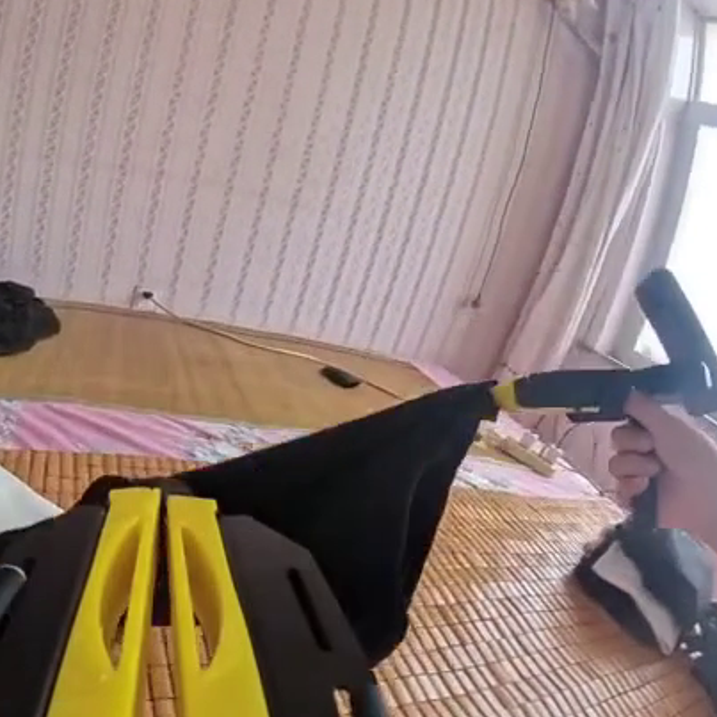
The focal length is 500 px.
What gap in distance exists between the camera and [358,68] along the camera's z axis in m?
1.897

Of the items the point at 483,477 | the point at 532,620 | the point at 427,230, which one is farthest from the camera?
the point at 427,230

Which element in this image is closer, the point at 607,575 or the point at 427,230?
the point at 607,575

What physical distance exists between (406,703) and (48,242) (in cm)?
174.9

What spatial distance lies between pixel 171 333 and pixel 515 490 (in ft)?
3.748

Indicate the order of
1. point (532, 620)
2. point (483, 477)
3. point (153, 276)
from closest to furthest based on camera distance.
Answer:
point (532, 620) → point (483, 477) → point (153, 276)

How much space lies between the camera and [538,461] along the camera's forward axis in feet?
5.372

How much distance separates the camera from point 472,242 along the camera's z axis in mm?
2385

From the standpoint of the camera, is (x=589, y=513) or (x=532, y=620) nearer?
(x=532, y=620)

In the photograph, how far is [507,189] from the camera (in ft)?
7.735

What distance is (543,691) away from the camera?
0.629 metres

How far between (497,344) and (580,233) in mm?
697

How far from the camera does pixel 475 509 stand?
1.134 meters

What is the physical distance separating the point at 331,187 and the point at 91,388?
133.7 cm

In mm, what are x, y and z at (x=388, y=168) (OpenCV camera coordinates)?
(159, -774, 2083)

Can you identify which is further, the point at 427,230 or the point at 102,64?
the point at 427,230

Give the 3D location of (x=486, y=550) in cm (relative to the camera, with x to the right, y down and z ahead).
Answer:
(27.1, 35.7, 96.4)

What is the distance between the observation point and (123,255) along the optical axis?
170.0 centimetres

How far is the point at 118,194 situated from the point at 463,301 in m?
1.591

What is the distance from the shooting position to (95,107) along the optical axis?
58.78 inches

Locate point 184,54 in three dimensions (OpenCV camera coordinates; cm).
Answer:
(-50.3, -110.6, 159.1)

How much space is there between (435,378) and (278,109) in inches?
49.39

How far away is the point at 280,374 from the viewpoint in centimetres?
154.7
